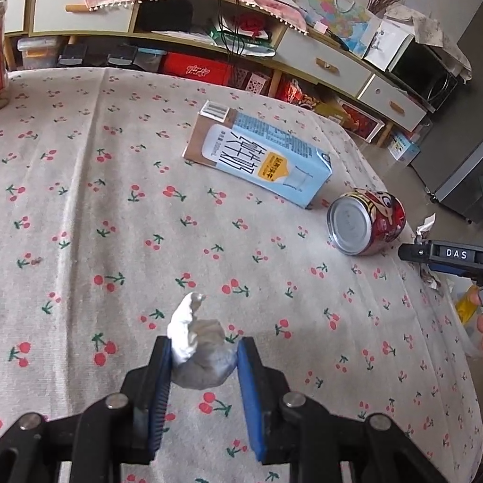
length (the white tissue seen at x=204, y=359): 4.3 cm
